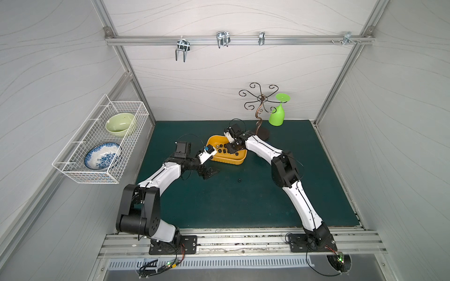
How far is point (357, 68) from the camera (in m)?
0.90
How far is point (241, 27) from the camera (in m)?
0.80
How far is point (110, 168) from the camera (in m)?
0.56
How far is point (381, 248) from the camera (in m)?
0.75
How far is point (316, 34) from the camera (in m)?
0.84
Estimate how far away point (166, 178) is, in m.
0.55
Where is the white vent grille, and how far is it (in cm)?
(274, 261), 71.4 cm
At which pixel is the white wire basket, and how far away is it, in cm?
(99, 151), 64.9 cm
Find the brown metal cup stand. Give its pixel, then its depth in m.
(262, 99), 0.903 m
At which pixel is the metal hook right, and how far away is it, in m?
(348, 38), 0.780 m
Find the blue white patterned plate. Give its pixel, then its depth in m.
(104, 156), 0.655 m
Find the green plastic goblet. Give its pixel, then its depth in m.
(277, 118), 0.956 m
